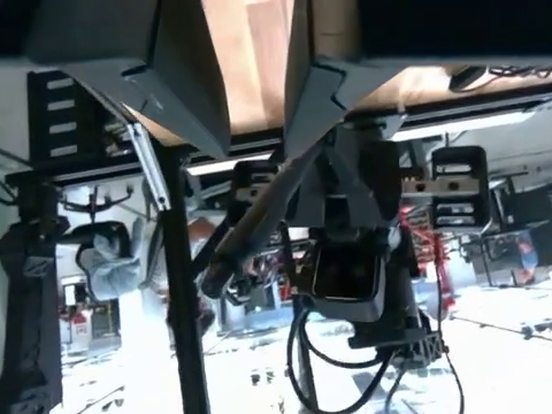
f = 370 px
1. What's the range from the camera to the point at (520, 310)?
The camera's distance to the point at (520, 310) comes out to 4.77 meters.
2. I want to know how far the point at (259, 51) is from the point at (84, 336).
The 3D distance between the point at (259, 51) and the point at (84, 336) comes to 4.90 meters.
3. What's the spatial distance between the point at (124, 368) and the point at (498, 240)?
A string stretched from the point at (124, 368) to the point at (498, 240) would measure 5.15 meters.
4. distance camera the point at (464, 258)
Looking through the camera, the point at (464, 258) is about 5.14 meters away.
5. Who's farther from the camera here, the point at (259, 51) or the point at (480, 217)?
Given the point at (259, 51) and the point at (480, 217), the farther one from the lens is the point at (259, 51).
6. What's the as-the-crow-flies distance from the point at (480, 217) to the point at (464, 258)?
Measured point to point, the point at (480, 217) and the point at (464, 258) are 5.55 meters apart.
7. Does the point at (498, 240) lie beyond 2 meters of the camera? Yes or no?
yes
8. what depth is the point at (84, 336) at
In camera coordinates, the point at (84, 336) has a depth of 4.44 meters.
